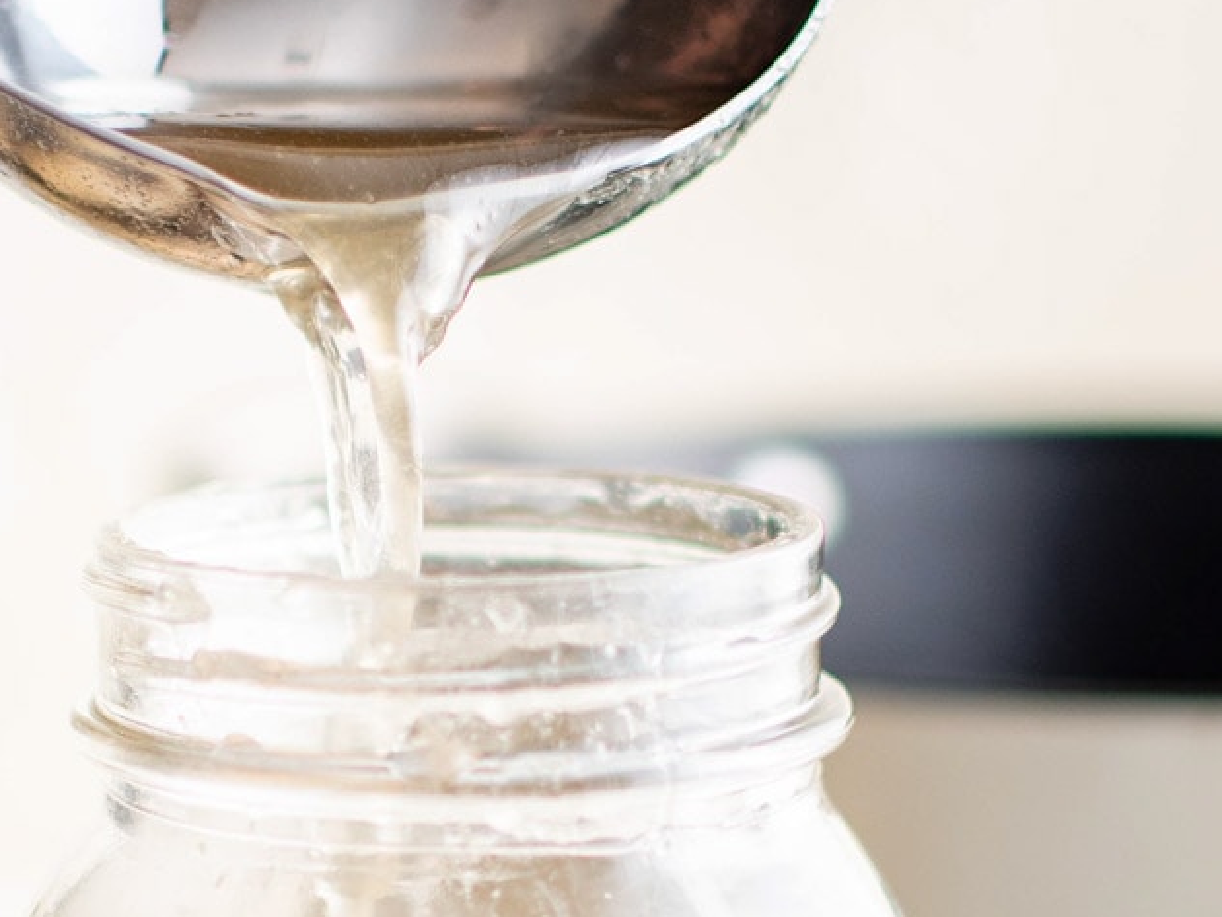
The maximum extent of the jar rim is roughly 6.7 cm.
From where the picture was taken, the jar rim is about 46.7 cm away.
